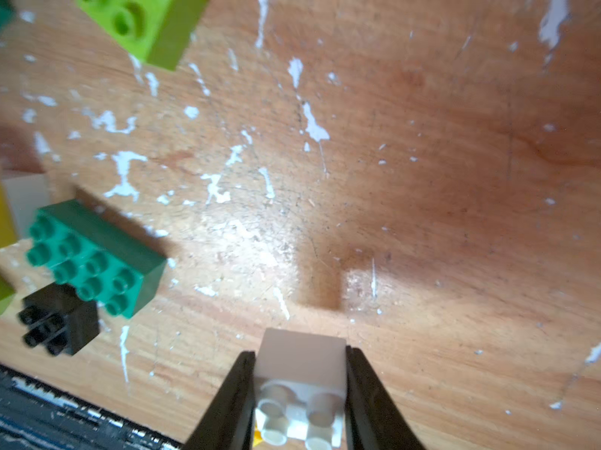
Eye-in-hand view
Going straight from the white brick at pixel (300, 374) to the spot at pixel (85, 179) covers 0.148 m.
The 3D distance between the spot at pixel (79, 365) and the spot at pixel (159, 153) comes to 0.177 m.
The spot at pixel (79, 365) appears at a camera distance of 0.192 m.
